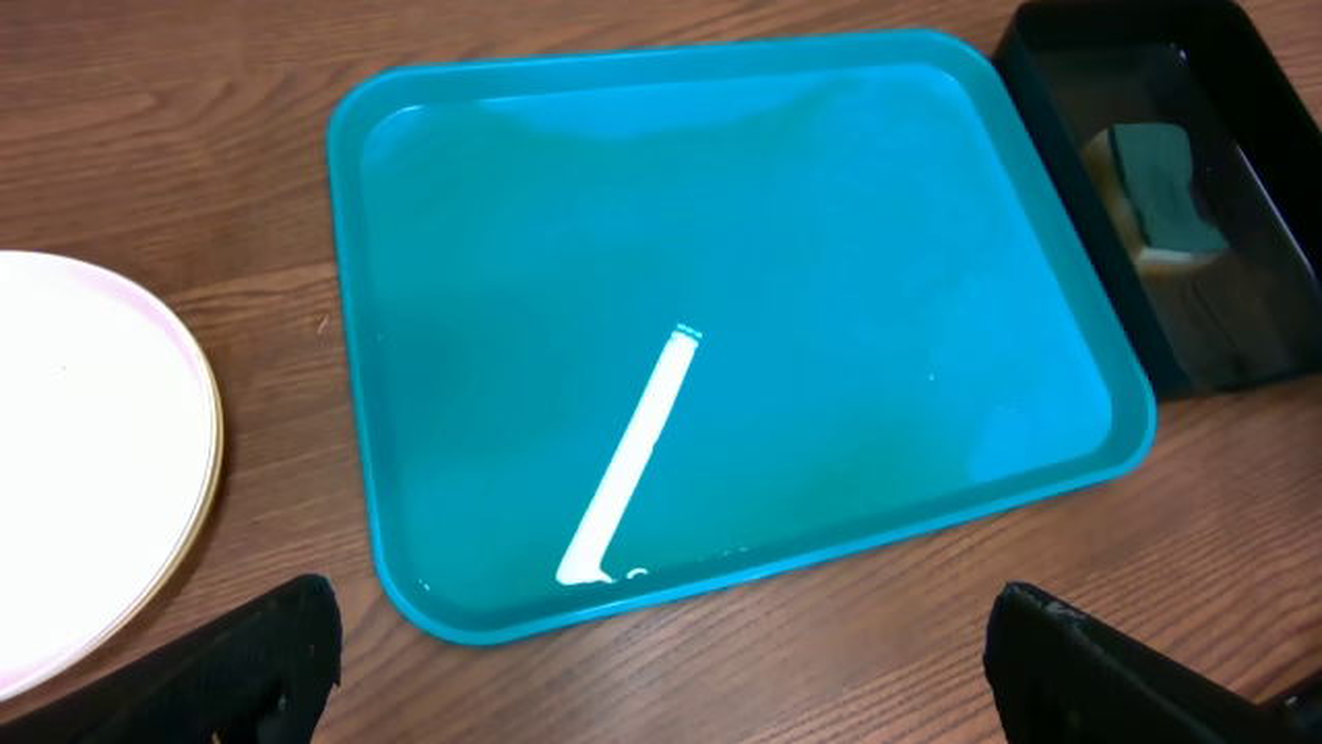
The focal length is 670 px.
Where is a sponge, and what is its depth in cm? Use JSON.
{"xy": [1157, 187], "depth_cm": 40.5}
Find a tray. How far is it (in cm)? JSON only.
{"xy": [1219, 311], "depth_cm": 41.2}
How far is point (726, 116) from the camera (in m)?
0.405
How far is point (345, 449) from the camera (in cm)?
30.8
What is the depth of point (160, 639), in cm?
27.1
